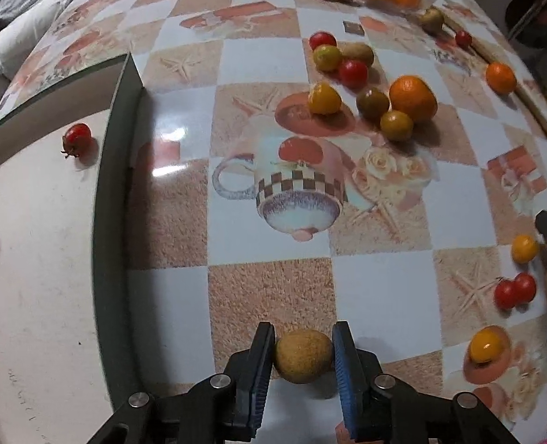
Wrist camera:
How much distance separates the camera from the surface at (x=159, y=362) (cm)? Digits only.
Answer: 12.3
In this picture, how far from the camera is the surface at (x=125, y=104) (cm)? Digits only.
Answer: 14.9
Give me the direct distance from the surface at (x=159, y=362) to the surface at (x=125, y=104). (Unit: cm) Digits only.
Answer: 15.8
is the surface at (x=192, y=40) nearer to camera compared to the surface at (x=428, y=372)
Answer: no
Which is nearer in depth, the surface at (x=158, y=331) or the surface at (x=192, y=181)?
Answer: surface at (x=158, y=331)
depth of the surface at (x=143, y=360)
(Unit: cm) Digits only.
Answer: 12.2
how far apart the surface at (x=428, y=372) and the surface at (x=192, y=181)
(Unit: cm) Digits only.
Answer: 18.0
